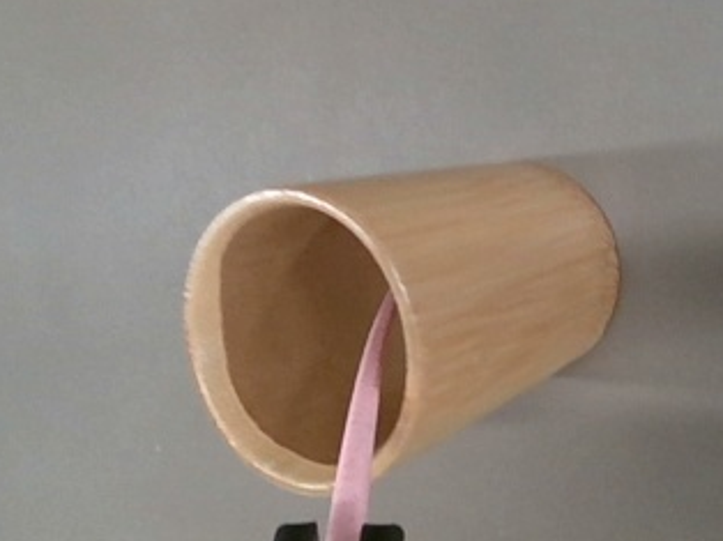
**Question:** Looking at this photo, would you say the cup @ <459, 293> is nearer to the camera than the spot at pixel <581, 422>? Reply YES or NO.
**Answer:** YES

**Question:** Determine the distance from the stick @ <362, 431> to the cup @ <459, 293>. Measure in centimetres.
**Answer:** Best guess: 4.6 cm.

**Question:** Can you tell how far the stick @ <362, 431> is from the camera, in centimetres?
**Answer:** The stick @ <362, 431> sits about 19.3 cm away.

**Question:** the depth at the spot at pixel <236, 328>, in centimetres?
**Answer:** It's about 25.7 cm away.

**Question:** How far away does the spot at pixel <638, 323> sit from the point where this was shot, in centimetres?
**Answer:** I'd say 30.1 cm.

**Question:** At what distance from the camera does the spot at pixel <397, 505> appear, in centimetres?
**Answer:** Estimated at 37.6 cm.

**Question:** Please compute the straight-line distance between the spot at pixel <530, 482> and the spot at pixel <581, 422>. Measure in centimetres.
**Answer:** The distance is about 3.4 cm.

